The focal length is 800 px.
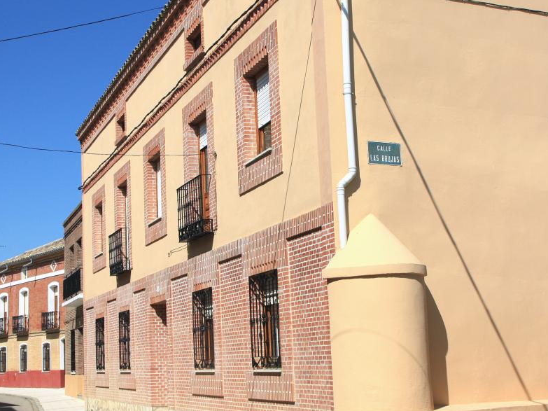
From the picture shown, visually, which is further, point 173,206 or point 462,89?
point 173,206

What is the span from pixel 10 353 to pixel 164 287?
32.1 meters

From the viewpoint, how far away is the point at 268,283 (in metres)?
11.9

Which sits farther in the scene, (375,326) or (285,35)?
(285,35)

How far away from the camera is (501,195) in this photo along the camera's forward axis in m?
10.6

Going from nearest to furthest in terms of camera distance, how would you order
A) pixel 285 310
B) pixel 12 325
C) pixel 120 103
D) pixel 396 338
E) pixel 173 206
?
pixel 396 338
pixel 285 310
pixel 173 206
pixel 120 103
pixel 12 325

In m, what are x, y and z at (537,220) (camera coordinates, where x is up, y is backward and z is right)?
(-0.20, -10.79, 3.53)

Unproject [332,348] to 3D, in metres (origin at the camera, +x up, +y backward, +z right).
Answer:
(-1.72, -9.61, 0.70)

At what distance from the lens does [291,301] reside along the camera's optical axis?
10.9m

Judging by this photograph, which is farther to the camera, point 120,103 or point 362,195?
point 120,103

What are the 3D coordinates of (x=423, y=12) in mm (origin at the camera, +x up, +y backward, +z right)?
(2505, -10460, 1931)

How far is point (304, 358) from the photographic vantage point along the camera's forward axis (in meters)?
10.5

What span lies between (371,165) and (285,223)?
185 cm

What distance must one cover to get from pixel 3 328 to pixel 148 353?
31.0 meters

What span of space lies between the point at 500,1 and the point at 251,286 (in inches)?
213

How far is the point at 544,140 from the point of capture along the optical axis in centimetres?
1106

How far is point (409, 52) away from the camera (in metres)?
10.3

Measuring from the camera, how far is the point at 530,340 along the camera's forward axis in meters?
10.4

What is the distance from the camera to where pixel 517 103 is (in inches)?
431

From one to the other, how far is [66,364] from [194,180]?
20082 millimetres

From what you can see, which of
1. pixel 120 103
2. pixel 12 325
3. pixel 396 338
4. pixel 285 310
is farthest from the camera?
pixel 12 325

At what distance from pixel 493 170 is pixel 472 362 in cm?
253

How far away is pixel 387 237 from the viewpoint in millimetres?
9443
